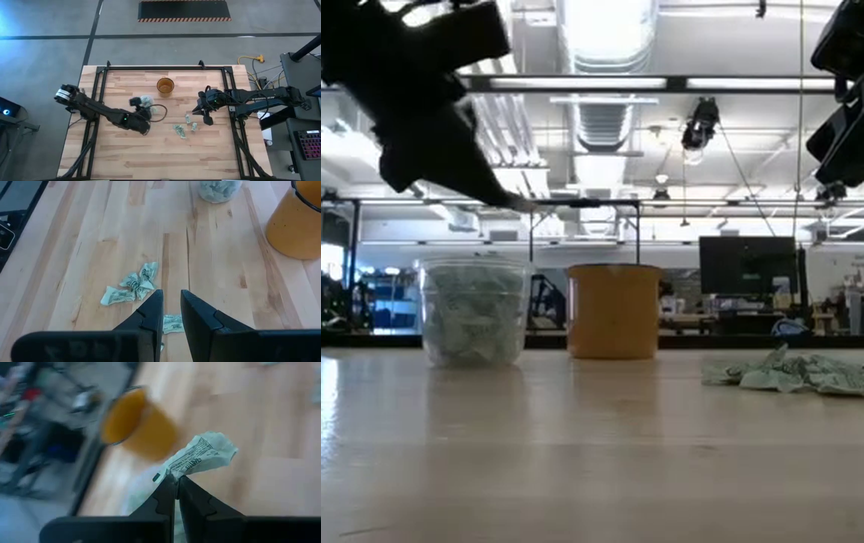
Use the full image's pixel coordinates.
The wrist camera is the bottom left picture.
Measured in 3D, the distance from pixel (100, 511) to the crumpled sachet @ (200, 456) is 32 cm.
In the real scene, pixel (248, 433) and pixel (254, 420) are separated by 2 cm, point to point.
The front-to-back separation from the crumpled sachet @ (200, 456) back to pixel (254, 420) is 12 cm.
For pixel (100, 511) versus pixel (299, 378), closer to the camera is pixel (299, 378).
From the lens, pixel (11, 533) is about 280 cm away.
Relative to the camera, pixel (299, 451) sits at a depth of 18 cm.
